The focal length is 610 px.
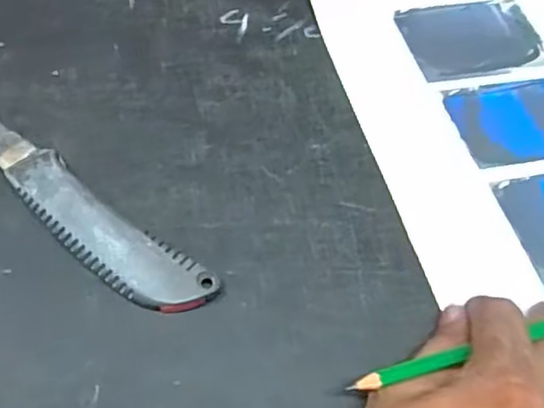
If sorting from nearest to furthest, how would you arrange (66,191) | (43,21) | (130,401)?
(130,401) < (66,191) < (43,21)

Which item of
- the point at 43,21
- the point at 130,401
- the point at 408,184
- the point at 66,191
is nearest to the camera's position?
the point at 130,401

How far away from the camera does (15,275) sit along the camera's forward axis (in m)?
0.308

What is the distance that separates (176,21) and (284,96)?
0.102 meters

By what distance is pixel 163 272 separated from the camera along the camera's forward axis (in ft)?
0.994

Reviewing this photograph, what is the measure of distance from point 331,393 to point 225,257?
0.089m

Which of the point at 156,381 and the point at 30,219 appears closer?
the point at 156,381

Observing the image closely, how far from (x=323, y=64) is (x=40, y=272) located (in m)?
0.234

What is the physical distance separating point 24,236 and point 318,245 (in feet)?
0.527

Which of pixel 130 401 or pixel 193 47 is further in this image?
pixel 193 47

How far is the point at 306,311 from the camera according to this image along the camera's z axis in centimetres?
32.0

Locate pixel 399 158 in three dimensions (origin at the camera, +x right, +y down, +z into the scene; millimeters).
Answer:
(79, -29, 387)

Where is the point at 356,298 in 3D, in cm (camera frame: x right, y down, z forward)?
(4.5, 5.0, 32.8)

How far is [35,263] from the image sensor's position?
313 mm

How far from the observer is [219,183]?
1.169ft

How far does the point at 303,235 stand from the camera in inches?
13.61

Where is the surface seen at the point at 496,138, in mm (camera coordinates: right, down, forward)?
(146, -43, 406)

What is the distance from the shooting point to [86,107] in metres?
0.377

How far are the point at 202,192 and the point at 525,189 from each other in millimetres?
197

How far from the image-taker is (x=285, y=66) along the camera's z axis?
42.7 centimetres

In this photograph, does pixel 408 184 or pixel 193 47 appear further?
pixel 193 47

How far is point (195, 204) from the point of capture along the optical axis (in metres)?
0.347

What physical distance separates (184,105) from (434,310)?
19.5cm
